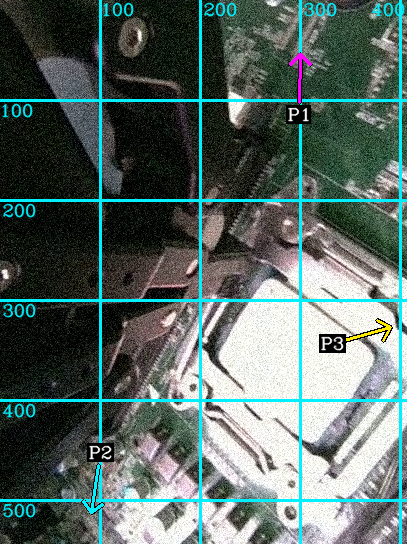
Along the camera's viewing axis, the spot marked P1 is 15 centimetres out.
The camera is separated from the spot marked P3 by 14 centimetres.
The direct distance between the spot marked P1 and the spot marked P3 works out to 9 centimetres.
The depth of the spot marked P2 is 22 centimetres.
